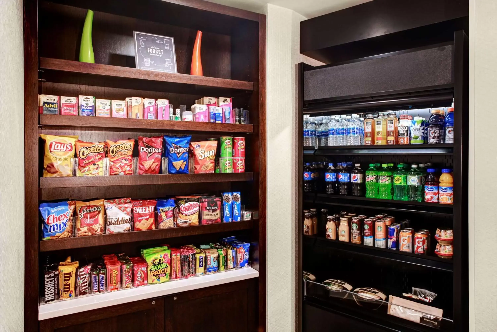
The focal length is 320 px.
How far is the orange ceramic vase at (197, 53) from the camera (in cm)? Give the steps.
Opposite edges: (197, 30), (197, 75)
Real span: about 31.7 cm
Span in the image = 75 - 30 = 45 px
Distance = focal length * real span / span in the image = 320 * 31.7 / 45 = 225.4 cm
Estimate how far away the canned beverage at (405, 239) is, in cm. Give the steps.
Opposite edges: (406, 229), (405, 252)
Real span: about 14.6 cm
Span in the image = sqrt((406 - 405)^2 + (252 - 229)^2) = 23 px
Distance = focal length * real span / span in the image = 320 * 14.6 / 23 = 203.1 cm
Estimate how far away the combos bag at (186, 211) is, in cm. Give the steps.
Opposite edges: (187, 196), (187, 225)
Real span: about 20.0 cm
Span in the image = 225 - 196 = 29 px
Distance = focal length * real span / span in the image = 320 * 20.0 / 29 = 220.7 cm
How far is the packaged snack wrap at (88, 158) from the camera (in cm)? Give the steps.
Opposite edges: (90, 142), (90, 176)
Real span: about 19.7 cm
Span in the image = 176 - 142 = 34 px
Distance = focal length * real span / span in the image = 320 * 19.7 / 34 = 185.4 cm
